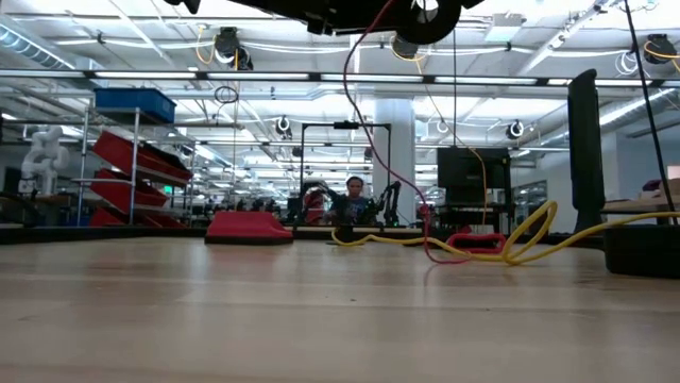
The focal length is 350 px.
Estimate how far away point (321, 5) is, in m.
0.250
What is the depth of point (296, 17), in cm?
31.6
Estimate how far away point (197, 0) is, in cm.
32.7
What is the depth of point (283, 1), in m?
0.314
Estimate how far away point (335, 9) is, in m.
0.295
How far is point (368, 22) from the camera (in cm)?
31.2
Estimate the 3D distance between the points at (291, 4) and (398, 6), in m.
0.097
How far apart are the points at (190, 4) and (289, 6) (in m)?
0.092
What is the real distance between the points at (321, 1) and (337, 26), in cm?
5.0
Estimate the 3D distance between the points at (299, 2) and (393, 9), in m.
0.103
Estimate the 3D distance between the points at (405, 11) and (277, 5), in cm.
11.7
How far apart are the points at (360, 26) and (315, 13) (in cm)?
7.1
